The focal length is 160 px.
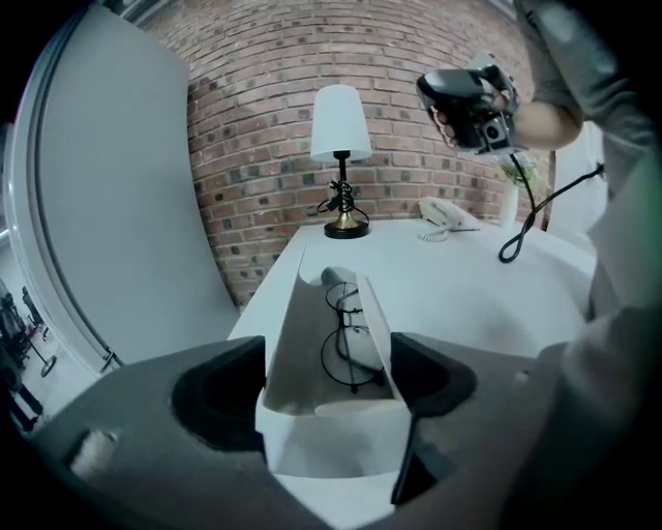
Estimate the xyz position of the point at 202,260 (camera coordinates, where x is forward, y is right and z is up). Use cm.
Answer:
(48.9, -48.1, 1.0)

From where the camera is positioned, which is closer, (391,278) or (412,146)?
(391,278)

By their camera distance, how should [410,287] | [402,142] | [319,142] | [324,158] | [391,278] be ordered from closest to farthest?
[410,287] < [391,278] < [319,142] < [324,158] < [402,142]

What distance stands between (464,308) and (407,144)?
596 millimetres

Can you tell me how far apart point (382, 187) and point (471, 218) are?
341 mm

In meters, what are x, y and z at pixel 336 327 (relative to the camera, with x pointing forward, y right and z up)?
(0.163, 0.007, -0.071)

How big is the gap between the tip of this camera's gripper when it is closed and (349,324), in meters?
0.057

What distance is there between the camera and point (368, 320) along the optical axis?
0.510 feet

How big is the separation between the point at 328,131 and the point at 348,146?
5.8 centimetres

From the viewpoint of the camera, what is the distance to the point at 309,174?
0.509 metres

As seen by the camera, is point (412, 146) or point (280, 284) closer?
point (280, 284)

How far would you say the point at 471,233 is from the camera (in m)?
0.387

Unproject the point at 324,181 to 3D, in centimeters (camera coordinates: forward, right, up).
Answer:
(52.3, -2.2, 29.4)

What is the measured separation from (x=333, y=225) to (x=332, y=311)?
12.04 inches

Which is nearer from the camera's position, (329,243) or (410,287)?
(410,287)

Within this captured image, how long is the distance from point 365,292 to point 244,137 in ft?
2.133

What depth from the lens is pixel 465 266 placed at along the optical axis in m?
0.240

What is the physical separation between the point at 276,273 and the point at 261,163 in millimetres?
464

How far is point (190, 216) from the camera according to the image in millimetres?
428

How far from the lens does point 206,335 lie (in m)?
0.458

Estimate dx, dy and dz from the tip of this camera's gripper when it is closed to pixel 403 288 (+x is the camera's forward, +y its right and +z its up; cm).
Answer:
(9.9, 9.7, 1.7)

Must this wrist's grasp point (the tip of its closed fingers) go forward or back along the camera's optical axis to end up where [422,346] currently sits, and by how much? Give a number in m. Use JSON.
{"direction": "back", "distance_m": 0.054}

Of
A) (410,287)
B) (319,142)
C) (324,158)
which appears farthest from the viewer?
(324,158)

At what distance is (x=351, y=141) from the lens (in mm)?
285

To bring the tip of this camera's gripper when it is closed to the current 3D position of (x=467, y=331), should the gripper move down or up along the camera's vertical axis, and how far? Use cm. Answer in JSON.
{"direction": "down", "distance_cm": 2.2}

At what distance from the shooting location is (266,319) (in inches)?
6.46

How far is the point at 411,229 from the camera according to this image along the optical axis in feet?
1.488
